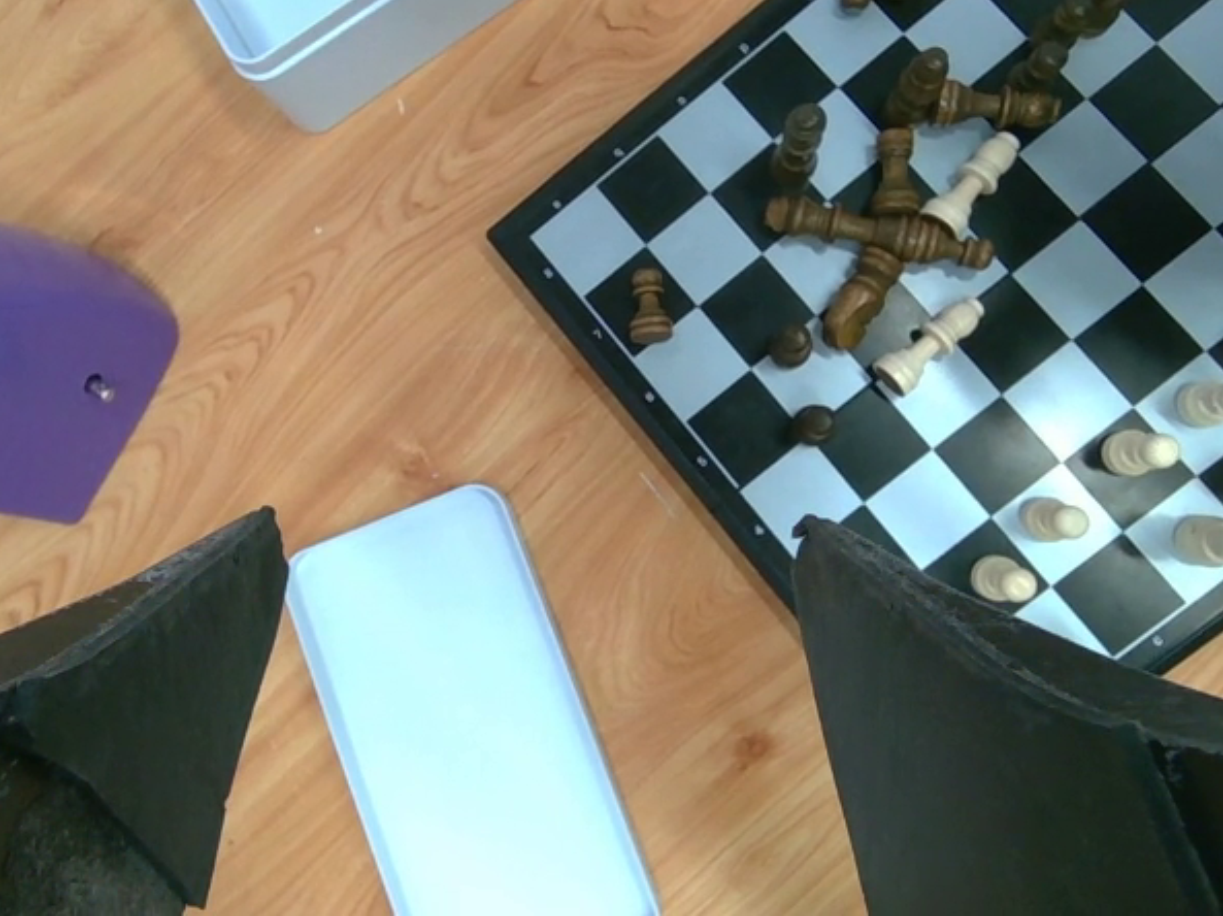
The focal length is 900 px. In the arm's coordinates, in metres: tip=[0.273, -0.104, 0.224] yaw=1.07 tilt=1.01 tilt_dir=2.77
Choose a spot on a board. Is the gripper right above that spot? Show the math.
Board: pixel (1170, 240)
Going straight down, the gripper lands at: (642, 530)
Gap right in the image ≈ 0.192 m
Gap up in the image ≈ 0.105 m
Image right, in the arm's axes = (cos(yaw), sin(yaw)) = (cos(1.07), sin(1.07)) = (0.480, 0.877)
Image up, in the arm's axes = (-sin(yaw), cos(yaw)) = (-0.877, 0.480)
Move = gap right * image right + gap up * image up = 0.192 * (0.480, 0.877) + 0.105 * (-0.877, 0.480) = (0.000, 0.219) m
New position = tip + move = (0.273, -0.104) + (0.000, 0.219) = (0.273, 0.115) m
Distance to move = sqrt(0.000^2 + 0.219^2) = 0.219 m
Lined up (within 0.02 m)? 0.219 >= 0.02, so no
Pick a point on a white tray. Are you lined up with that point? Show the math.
White tray: pixel (454, 704)
Going straight down, the gripper lands at: (642, 530)
Gap right in the image ≈ -0.075 m
Gap up in the image ≈ -0.071 m
Image right, in the arm's axes = (cos(yaw), sin(yaw)) = (cos(1.07), sin(1.07)) = (0.480, 0.877)
Image up, in the arm's axes = (-sin(yaw), cos(yaw)) = (-0.877, 0.480)
Move = gap right * image right + gap up * image up = -0.075 * (0.480, 0.877) + (-0.071) * (-0.877, 0.480) = (0.026, -0.100) m
New position = tip + move = (0.273, -0.104) + (0.026, -0.100) = (0.299, -0.204) m
Distance to move = sqrt(0.026^2 + (-0.100)^2) = 0.103 m
Lined up (within 0.02 m)? 0.103 >= 0.02, so no
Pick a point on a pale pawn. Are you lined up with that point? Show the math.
Pale pawn: pixel (982, 172)
Going straight down, the gripper lands at: (642, 530)
Gap right in the image ≈ 0.125 m
Gap up in the image ≈ 0.129 m
Image right, in the arm's axes = (cos(yaw), sin(yaw)) = (cos(1.07), sin(1.07)) = (0.480, 0.877)
Image up, in the arm's axes = (-sin(yaw), cos(yaw)) = (-0.877, 0.480)
Move = gap right * image right + gap up * image up = 0.125 * (0.480, 0.877) + 0.129 * (-0.877, 0.480) = (-0.053, 0.172) m
New position = tip + move = (0.273, -0.104) + (-0.053, 0.172) = (0.220, 0.068) m
Distance to move = sqrt((-0.053)^2 + 0.172^2) = 0.180 m
Lined up (within 0.02 m)? 0.180 >= 0.02, so no
